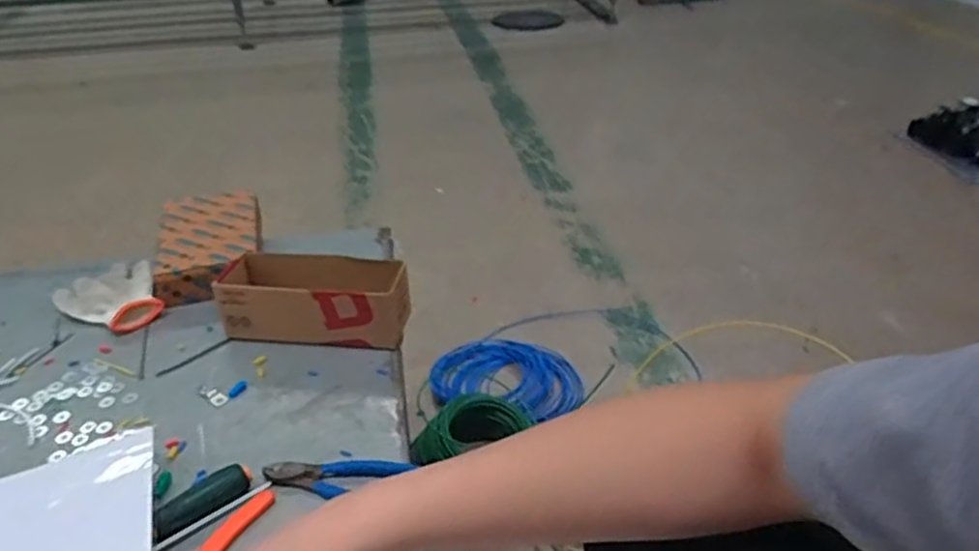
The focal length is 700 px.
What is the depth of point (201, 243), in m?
1.00
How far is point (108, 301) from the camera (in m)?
0.94
